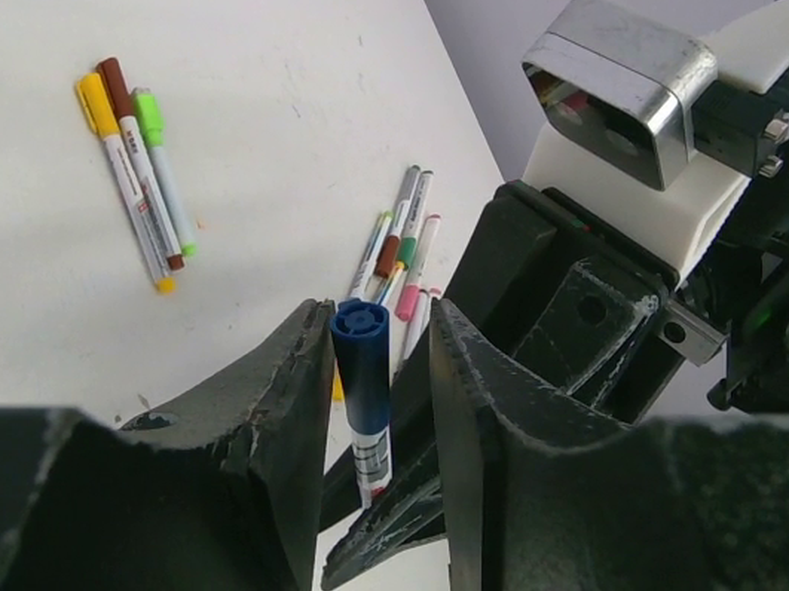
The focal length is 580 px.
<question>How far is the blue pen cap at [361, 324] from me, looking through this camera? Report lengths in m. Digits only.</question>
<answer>0.12</answer>
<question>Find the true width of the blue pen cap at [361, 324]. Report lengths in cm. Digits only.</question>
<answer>1</answer>
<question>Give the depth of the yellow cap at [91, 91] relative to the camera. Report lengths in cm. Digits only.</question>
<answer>35</answer>
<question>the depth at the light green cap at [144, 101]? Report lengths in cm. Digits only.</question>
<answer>36</answer>
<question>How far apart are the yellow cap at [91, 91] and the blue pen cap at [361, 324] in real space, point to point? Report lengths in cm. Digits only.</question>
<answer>30</answer>
